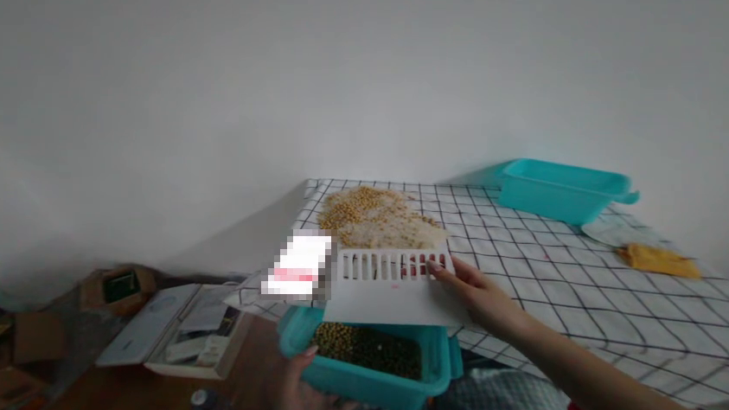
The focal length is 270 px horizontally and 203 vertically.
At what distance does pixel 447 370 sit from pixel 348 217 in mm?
315

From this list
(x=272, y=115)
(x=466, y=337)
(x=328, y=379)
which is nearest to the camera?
(x=328, y=379)

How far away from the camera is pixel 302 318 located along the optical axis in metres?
0.369

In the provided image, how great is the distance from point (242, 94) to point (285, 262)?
649 millimetres

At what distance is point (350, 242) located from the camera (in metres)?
0.473

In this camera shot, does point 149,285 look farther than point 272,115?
Yes

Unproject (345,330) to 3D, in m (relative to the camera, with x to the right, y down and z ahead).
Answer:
(-0.033, 0.261, 0.444)

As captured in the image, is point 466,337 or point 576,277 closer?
point 576,277

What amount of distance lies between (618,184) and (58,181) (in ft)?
5.373

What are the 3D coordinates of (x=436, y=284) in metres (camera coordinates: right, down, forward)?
(0.086, 0.129, 0.352)

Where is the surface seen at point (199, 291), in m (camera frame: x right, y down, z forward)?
(-0.647, 0.446, 1.038)

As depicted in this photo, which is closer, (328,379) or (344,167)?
(328,379)

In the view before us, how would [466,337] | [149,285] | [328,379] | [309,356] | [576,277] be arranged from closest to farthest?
[309,356] → [328,379] → [576,277] → [466,337] → [149,285]

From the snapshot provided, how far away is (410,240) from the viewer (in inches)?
18.94

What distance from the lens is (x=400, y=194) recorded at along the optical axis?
65.0 centimetres

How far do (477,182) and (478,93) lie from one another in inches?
10.77

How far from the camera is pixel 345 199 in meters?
0.599

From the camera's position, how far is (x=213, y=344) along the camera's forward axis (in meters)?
0.868

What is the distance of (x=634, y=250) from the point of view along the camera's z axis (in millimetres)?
481

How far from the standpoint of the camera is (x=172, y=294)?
41.25 inches

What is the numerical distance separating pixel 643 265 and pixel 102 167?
1.446 metres

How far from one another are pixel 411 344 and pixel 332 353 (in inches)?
4.66

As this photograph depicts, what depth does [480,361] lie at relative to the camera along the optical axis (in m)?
0.517
